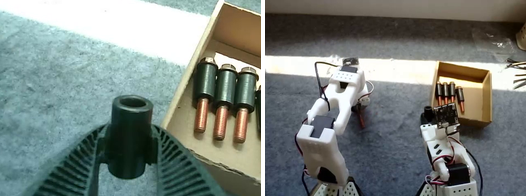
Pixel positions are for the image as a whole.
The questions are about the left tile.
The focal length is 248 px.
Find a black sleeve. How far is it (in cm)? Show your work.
Position in the image: (131, 116)
Opposite edges: (126, 179), (133, 95)
Apparent span = sqrt((133 - 126)**2 + (179 - 95)**2) = 84 px
Physical span ~ 3.9 cm
Distance from the camera = focal length * physical span / apparent span = 248 * 3.9 / 84 = 11.5 cm
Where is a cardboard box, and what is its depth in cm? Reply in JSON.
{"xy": [246, 34], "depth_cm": 25.6}
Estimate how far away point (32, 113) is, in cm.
21.5
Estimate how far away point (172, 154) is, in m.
0.101
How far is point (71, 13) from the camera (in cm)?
28.6
